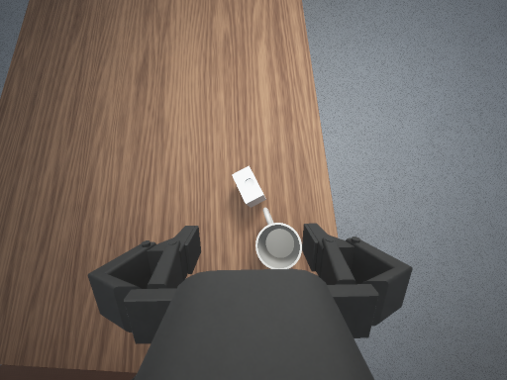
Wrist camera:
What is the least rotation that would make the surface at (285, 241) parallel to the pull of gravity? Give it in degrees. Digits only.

90

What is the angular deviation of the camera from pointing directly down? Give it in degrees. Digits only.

16

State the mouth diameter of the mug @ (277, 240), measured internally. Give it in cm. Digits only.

8

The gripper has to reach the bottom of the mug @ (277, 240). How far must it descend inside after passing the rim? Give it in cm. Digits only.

9

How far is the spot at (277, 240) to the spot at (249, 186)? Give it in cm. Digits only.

14

